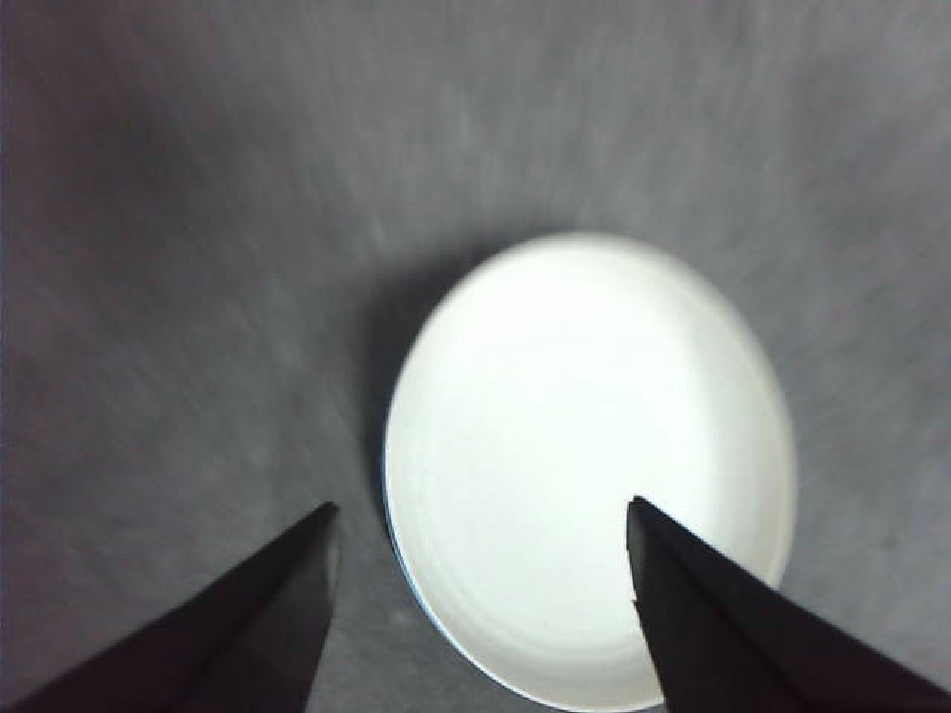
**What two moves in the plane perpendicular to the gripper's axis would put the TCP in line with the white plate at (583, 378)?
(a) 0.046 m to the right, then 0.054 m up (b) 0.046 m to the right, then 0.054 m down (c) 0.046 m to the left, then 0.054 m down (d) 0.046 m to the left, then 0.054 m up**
b

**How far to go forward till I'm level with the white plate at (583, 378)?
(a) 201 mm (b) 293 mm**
a

